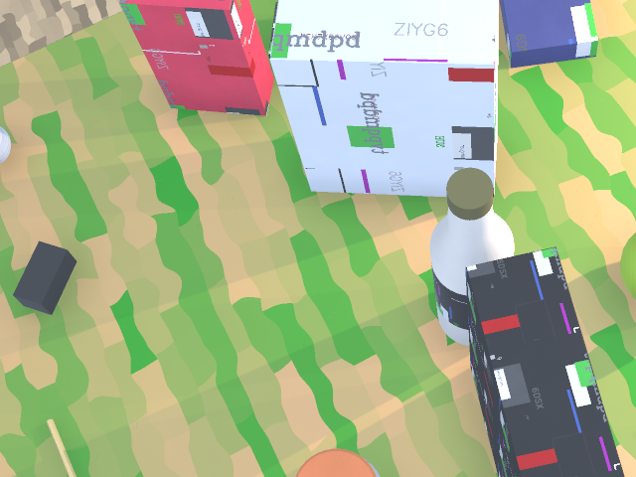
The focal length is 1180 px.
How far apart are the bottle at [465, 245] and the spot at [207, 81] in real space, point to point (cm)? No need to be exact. 33cm
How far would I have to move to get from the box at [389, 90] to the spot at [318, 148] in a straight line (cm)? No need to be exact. 11cm
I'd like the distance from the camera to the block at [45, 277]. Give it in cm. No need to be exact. 101cm
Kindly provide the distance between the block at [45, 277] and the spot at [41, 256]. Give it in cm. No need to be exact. 2cm
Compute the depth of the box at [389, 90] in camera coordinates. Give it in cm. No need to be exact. 86cm
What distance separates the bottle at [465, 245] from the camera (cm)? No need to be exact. 81cm
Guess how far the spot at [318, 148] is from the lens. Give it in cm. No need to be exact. 96cm
